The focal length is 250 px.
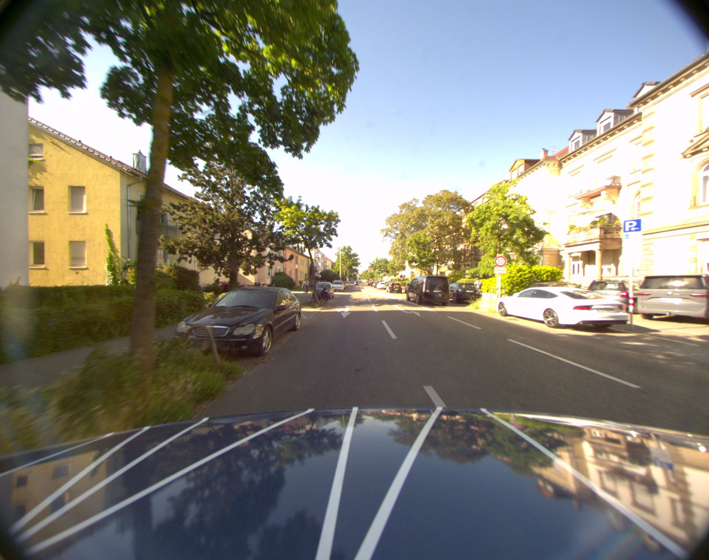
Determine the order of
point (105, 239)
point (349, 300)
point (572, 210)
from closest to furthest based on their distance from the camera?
point (105, 239)
point (349, 300)
point (572, 210)

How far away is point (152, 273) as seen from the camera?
1391cm

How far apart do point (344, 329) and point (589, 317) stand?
7714mm

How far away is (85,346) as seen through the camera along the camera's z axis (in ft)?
18.7

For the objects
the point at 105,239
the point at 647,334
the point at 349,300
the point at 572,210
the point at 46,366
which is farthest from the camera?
the point at 572,210

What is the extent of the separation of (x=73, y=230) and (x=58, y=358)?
14.3 meters

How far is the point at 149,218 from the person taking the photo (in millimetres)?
3163

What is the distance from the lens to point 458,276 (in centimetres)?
3304

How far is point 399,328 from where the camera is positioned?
28.9ft

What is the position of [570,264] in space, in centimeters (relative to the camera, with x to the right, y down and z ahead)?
(1794, -151, 2081)

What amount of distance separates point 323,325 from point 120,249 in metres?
13.7

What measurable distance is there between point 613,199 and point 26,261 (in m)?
34.0

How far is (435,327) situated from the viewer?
29.4 ft

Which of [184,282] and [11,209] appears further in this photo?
[184,282]

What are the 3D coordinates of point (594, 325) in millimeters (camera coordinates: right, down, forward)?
(7276, 1290, 7585)

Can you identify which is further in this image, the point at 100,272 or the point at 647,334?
the point at 100,272

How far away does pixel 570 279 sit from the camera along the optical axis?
20802 millimetres

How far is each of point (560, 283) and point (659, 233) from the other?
588 cm

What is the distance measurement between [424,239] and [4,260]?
30.4 meters

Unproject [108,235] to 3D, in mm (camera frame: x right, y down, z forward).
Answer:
(-14136, -2710, 14242)

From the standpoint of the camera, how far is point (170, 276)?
47.3ft

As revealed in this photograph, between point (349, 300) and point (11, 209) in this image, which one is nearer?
point (11, 209)

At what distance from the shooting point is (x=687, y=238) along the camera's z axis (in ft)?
44.3
